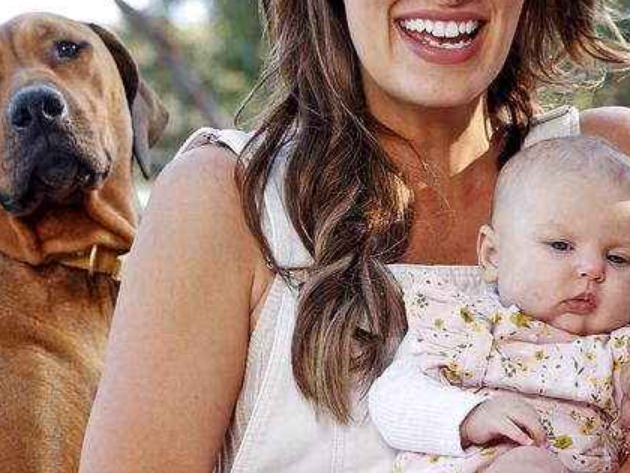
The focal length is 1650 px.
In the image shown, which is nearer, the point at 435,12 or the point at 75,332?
the point at 435,12

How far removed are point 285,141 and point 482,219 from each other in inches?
12.4

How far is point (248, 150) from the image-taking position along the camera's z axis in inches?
92.9

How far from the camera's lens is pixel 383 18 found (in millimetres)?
2354

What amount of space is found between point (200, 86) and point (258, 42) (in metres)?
2.57

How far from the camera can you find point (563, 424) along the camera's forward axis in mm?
2162

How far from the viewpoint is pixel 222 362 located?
2.21m

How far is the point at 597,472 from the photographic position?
7.14ft

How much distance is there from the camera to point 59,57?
311 cm

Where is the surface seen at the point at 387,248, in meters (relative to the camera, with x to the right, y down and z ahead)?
(0.10, 0.02, 2.34)

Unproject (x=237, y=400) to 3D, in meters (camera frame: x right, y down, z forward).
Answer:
(-0.10, 0.22, 2.26)

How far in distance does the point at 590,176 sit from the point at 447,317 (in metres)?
0.27

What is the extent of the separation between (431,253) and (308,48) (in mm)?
358

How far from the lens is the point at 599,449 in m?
2.17

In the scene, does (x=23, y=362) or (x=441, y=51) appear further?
(x=23, y=362)

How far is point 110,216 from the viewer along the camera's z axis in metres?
3.03

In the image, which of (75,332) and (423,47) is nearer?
(423,47)

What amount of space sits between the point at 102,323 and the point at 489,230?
91 centimetres

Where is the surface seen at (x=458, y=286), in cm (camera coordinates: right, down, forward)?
(20, 7, 233)

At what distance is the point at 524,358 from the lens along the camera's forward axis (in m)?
2.17

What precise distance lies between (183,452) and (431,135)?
0.63 meters
